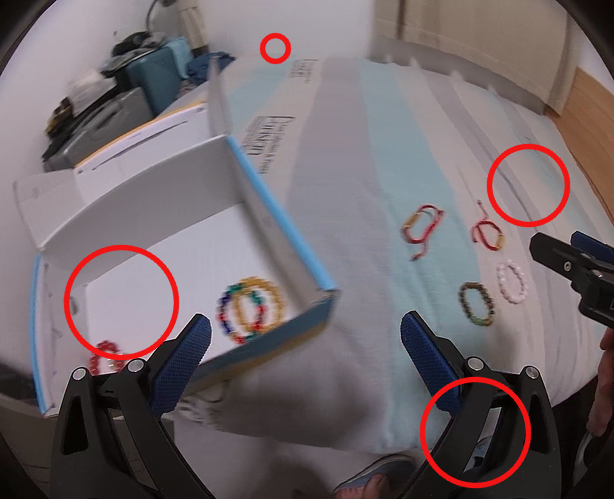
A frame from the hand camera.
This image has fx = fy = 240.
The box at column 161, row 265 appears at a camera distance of 11.5 inches.
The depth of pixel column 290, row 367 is 9.0 inches.
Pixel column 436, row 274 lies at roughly 11.0 inches from the camera.
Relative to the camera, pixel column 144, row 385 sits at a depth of 2.2 inches.
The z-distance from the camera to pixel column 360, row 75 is 28.2 inches.
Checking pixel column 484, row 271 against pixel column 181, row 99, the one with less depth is pixel column 484, row 271.
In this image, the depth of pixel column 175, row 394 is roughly 2.6 inches.
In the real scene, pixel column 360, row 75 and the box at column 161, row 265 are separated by 36.7 inches, point to point.
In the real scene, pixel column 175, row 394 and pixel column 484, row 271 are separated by 14.7 inches, point to point.
